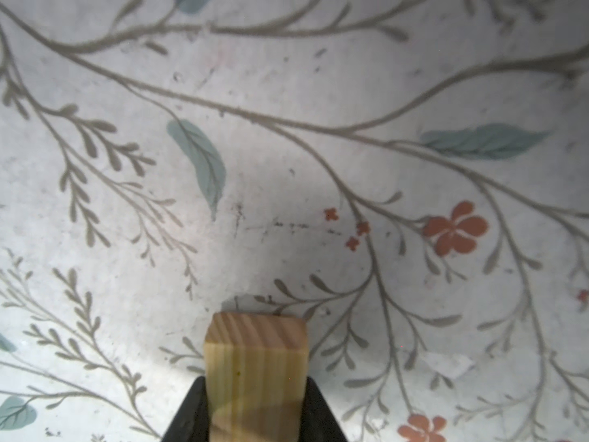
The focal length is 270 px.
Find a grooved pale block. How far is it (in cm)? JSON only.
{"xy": [255, 345], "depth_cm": 7.5}
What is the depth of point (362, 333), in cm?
8.9
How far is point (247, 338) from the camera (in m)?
0.08
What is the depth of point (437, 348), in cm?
8.8
